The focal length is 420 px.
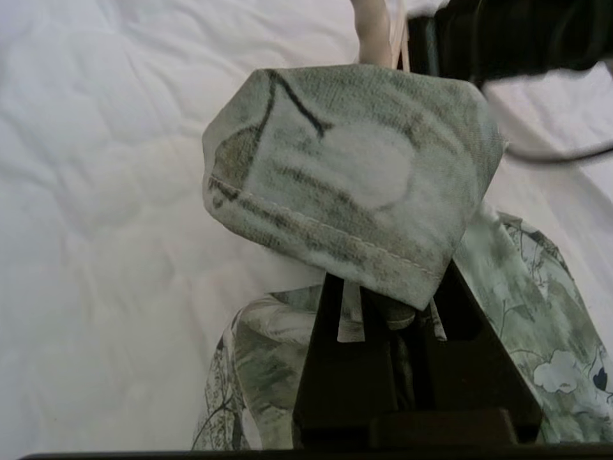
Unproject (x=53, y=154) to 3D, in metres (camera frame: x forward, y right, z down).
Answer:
(0.358, -0.207, -0.062)

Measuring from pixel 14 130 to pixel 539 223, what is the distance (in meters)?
0.497

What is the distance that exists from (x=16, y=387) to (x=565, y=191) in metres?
0.530

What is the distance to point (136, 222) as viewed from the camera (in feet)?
1.160

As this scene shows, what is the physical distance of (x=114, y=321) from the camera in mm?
320

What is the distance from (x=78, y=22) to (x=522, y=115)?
468 mm

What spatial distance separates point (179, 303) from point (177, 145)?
0.147 meters

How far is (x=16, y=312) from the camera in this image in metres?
0.313

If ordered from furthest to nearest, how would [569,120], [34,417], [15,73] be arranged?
[569,120], [15,73], [34,417]

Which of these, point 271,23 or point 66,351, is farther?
point 271,23

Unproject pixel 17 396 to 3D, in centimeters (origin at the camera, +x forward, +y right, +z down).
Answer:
(29.7, -19.7, 11.4)

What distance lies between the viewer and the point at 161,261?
1.119ft

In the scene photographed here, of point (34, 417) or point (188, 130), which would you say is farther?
point (188, 130)

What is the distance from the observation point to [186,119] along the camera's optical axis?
15.71 inches

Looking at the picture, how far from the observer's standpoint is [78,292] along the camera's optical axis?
0.326 meters

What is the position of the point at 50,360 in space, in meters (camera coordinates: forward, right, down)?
(0.307, -0.182, 0.093)

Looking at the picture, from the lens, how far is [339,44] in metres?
0.452

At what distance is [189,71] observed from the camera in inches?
16.37

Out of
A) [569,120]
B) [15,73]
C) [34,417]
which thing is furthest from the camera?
[569,120]

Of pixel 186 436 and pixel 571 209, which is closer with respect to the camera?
pixel 186 436

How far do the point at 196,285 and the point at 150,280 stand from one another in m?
0.036

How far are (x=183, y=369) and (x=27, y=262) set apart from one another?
0.143 m

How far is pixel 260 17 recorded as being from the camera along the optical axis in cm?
44.6
